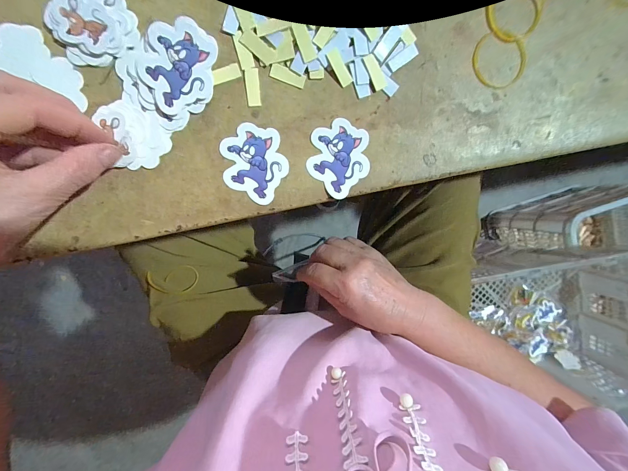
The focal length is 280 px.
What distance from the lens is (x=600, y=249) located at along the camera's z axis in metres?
0.870

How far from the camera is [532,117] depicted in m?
0.247

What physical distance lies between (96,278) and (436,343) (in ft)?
3.470

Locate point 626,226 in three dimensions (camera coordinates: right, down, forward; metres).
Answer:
(0.884, -0.027, 0.787)

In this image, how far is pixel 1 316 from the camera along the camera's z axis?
2.807ft

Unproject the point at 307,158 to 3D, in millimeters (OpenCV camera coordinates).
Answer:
(-6, -65, 235)

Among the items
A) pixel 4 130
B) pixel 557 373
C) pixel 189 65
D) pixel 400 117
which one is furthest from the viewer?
pixel 557 373

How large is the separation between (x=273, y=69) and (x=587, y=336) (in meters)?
0.958

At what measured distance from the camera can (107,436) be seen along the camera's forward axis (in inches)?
37.66

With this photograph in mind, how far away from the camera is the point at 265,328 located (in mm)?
309

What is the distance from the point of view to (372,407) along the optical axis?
215mm

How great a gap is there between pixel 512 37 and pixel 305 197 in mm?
221

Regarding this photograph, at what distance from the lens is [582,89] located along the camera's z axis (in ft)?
0.805

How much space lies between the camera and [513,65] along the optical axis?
0.784ft

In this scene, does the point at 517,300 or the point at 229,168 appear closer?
the point at 229,168

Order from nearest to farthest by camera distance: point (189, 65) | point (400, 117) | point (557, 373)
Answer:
point (189, 65), point (400, 117), point (557, 373)

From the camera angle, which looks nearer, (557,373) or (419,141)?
(419,141)

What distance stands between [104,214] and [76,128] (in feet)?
0.222

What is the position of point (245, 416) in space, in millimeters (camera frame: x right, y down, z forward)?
(-56, 147, 225)

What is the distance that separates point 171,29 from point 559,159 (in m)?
1.148

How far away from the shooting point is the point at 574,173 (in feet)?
2.934

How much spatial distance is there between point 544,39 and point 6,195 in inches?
15.88
